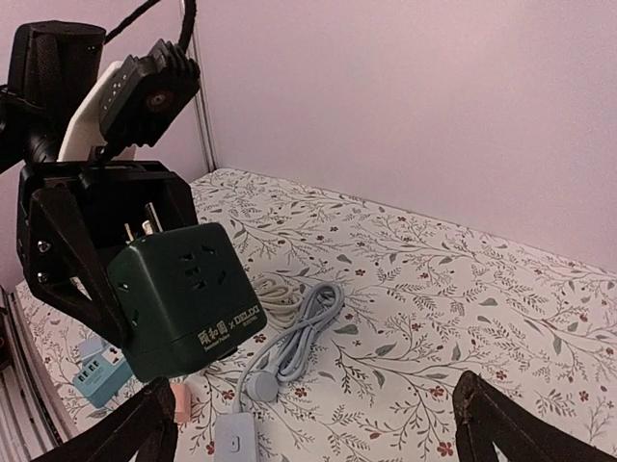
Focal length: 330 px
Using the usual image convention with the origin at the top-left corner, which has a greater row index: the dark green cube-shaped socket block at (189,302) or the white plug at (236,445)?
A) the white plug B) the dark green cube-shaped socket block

A

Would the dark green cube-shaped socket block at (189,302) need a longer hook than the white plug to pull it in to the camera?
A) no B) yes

A

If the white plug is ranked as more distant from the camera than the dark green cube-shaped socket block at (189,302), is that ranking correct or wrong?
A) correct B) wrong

A

